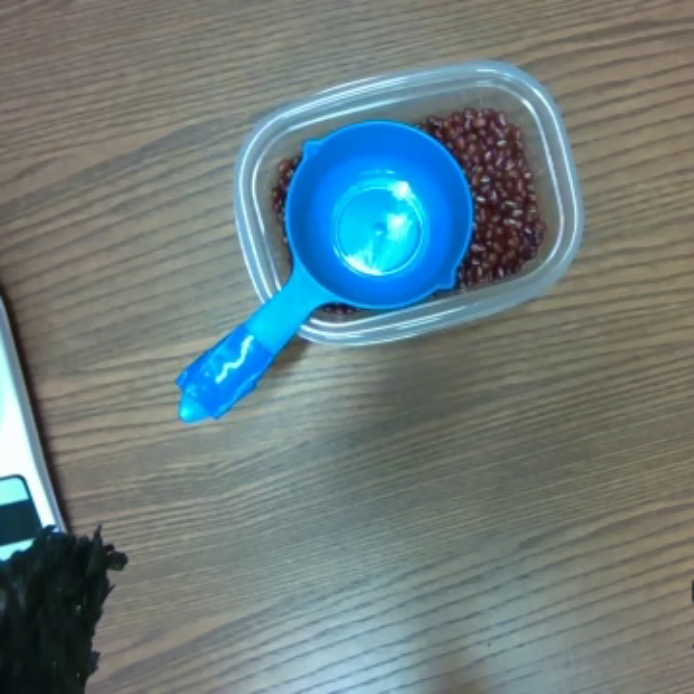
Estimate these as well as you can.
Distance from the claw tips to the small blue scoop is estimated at 24.8 cm.
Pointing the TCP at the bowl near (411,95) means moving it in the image up.
